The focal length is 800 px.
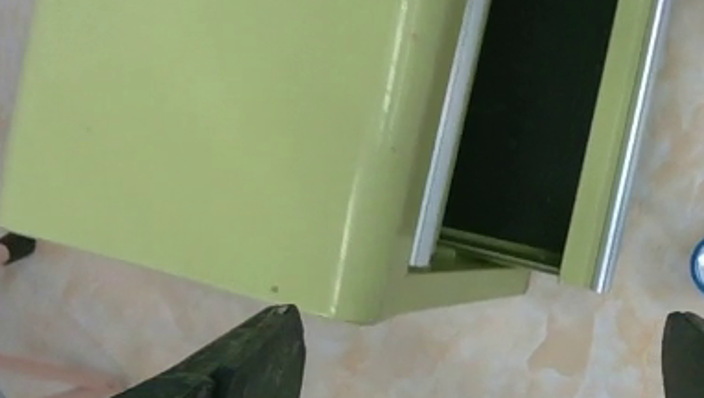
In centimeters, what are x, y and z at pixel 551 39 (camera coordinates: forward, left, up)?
(39.1, -10.0, 8.0)

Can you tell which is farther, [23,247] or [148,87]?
[23,247]

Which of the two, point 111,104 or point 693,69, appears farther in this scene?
point 693,69

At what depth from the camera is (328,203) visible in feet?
0.83

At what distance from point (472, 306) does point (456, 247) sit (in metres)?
0.07

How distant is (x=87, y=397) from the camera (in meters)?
0.50

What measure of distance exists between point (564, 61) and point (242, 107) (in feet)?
0.62

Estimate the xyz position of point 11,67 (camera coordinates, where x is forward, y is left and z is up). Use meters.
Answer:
(0.610, 0.237, 0.093)

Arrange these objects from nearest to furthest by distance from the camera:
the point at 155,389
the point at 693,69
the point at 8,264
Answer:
the point at 155,389 < the point at 693,69 < the point at 8,264

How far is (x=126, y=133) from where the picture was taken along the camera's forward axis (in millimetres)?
280

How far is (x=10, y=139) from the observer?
30.0 centimetres

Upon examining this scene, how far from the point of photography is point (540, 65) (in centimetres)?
39.2

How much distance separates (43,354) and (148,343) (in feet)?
0.31

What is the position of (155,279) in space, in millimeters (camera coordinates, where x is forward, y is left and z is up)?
(530, 122, -52)

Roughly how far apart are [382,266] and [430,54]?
6.9 centimetres

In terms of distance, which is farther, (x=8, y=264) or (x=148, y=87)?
(x=8, y=264)

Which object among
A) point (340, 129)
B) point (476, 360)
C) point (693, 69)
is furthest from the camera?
point (476, 360)

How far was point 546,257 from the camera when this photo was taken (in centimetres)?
37.9

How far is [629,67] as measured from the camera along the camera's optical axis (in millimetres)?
308

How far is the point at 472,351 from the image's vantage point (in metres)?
0.42

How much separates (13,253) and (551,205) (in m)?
0.37

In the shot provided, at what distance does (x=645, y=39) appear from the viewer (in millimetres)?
310

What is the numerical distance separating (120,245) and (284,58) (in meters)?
0.08
